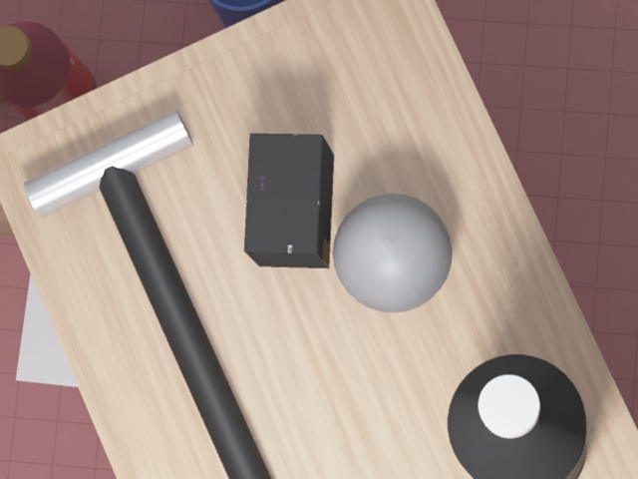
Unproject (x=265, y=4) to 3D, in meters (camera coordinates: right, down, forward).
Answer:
(-0.041, -0.180, 1.700)

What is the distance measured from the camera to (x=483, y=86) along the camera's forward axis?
5.825 ft

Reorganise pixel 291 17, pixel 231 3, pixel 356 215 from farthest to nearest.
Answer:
pixel 231 3, pixel 291 17, pixel 356 215

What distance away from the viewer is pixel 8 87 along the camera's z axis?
168.8 cm

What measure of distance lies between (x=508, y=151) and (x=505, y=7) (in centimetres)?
11.8

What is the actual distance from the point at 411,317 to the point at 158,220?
178 mm

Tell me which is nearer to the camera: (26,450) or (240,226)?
(240,226)

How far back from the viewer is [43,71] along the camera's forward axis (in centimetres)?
168.4

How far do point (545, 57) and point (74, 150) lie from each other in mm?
470

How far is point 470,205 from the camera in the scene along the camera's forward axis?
1.425 meters

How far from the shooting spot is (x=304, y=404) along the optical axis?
141.7 centimetres

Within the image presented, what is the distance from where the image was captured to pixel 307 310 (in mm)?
1427

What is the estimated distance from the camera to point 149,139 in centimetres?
143.0

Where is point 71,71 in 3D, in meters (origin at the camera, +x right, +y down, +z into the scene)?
(-0.192, -0.130, 1.720)

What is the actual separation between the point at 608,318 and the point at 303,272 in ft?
1.267

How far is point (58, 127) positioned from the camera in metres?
1.466
